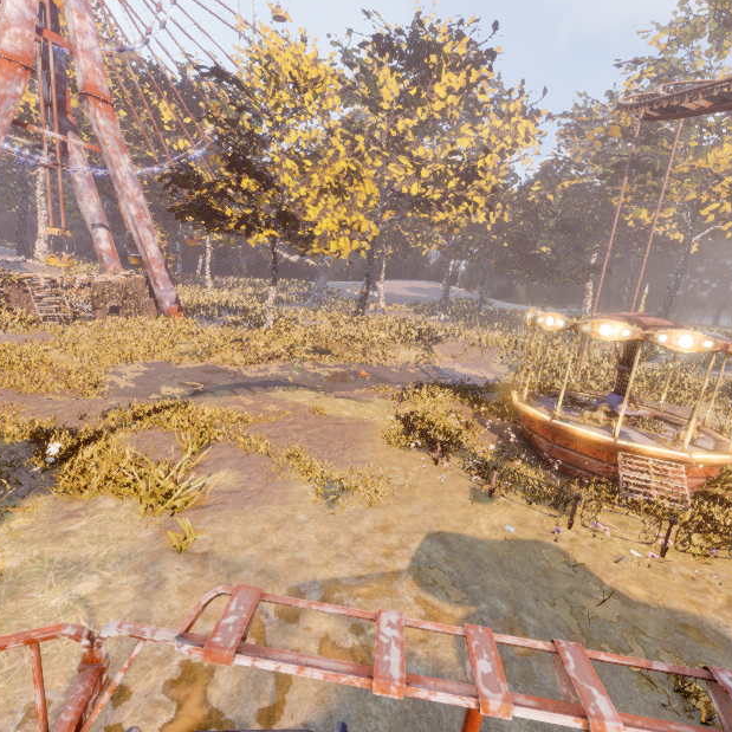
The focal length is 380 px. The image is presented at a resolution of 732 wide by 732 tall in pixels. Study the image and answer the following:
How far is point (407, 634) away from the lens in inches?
241

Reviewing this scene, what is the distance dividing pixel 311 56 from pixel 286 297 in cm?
4908

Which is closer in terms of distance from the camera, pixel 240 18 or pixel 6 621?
pixel 6 621

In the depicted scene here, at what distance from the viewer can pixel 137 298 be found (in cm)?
3142

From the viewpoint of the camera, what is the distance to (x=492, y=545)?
28.0 ft

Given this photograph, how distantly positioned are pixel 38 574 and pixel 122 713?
299cm

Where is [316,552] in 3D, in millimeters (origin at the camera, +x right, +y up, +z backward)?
(-990, -3708, -7541)

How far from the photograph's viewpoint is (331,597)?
6604mm

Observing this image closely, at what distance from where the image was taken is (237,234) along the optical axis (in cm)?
2479

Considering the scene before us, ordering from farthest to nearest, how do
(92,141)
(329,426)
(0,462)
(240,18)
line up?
(92,141) > (240,18) > (329,426) > (0,462)

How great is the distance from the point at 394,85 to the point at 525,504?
1561 inches

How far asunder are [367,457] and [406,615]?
5.86m

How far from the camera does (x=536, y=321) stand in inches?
586

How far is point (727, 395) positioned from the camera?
23.5 meters

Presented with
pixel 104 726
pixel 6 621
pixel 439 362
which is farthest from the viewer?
pixel 439 362

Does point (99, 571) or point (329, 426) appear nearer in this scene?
point (99, 571)

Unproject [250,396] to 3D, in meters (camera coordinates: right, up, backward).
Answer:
(-5.04, -1.33, -16.42)

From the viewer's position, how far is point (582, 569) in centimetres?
816

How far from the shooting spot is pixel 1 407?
1205cm

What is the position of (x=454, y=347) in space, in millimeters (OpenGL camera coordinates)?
(8152, 1755, -34873)

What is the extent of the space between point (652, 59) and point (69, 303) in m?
65.3

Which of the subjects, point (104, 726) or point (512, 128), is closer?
point (104, 726)

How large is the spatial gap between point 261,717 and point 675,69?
6207cm
